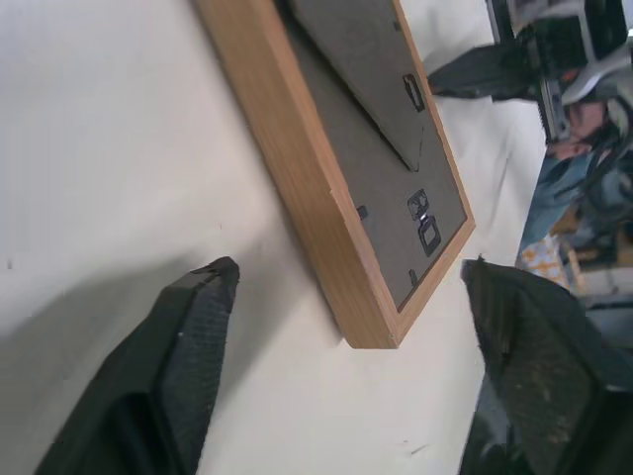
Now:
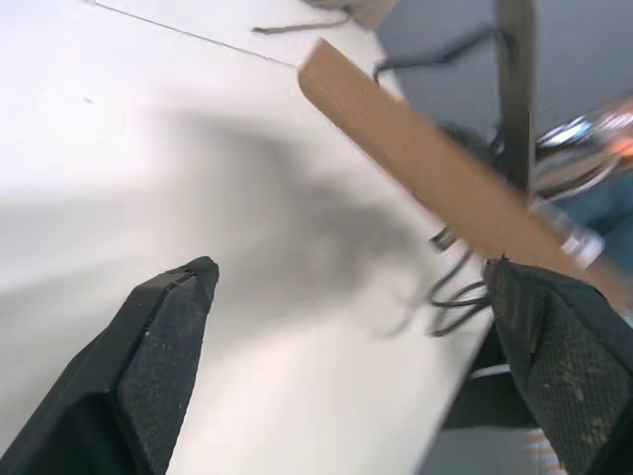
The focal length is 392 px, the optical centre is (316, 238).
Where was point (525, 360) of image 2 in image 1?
on the gripper
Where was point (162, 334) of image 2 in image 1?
on the gripper
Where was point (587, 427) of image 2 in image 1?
on the gripper
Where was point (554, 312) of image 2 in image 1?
on the gripper
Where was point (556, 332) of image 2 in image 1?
on the gripper
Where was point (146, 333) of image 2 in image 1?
on the gripper
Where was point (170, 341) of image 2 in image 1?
on the gripper
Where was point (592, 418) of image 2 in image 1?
on the gripper
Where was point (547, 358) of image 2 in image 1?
on the gripper
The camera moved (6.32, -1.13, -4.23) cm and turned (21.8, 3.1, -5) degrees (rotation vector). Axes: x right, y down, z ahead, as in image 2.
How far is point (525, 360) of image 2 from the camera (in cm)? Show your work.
In image 1: it moves with the camera, so can't triangulate
Depth by eye ≈ 8.1 cm
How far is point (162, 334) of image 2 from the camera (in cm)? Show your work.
In image 1: it moves with the camera, so can't triangulate
Depth by eye ≈ 7.0 cm
